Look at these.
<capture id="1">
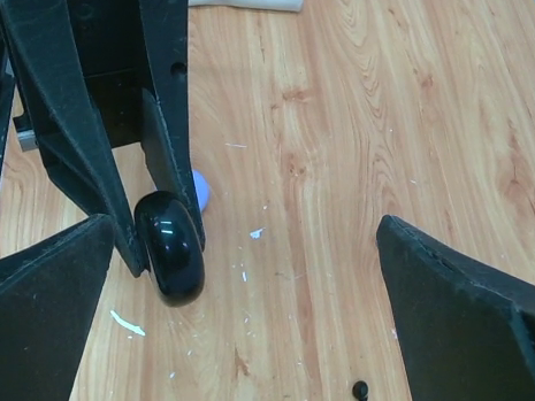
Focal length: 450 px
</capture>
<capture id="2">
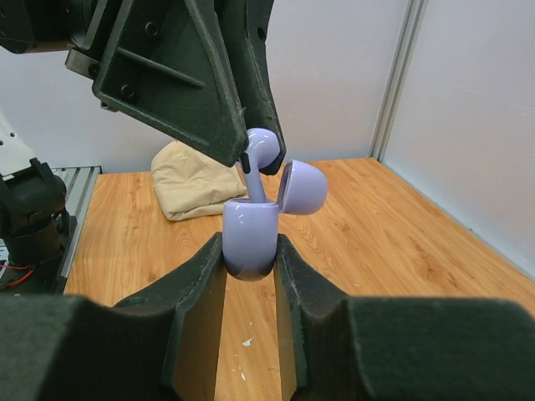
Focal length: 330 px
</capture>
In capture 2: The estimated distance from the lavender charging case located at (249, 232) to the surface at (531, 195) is 635 mm.
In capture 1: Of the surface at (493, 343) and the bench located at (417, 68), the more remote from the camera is the bench located at (417, 68).
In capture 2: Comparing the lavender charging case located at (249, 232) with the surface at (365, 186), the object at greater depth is the surface at (365, 186).
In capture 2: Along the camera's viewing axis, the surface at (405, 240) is 597 mm out.
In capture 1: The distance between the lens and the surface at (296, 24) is 533 mm.
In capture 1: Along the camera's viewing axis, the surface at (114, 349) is 364 mm out.
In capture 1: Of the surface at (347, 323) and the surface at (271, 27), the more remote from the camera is the surface at (271, 27).
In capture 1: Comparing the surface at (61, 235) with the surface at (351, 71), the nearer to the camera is the surface at (61, 235).
